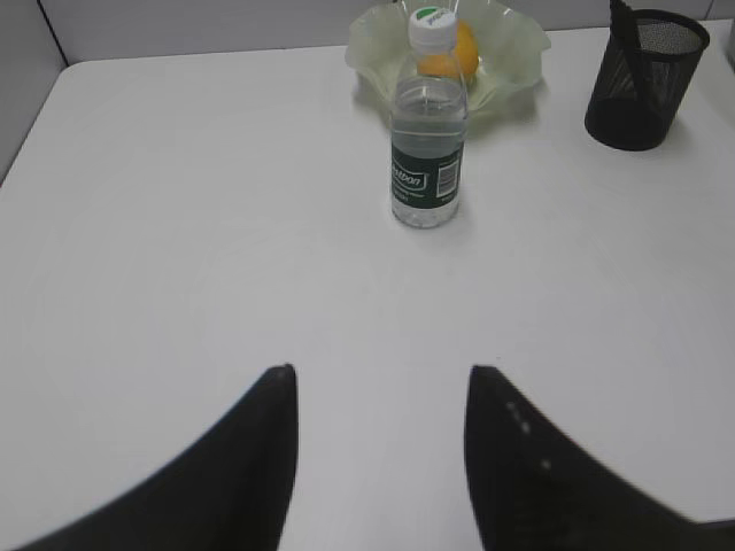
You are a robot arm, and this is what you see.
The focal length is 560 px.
sideways move to the bottle: right 3.9 cm
the bottle depth from viewpoint: 40.1 cm
the bottle vert. offset from the tool axis, wrist cam: up 3.7 cm
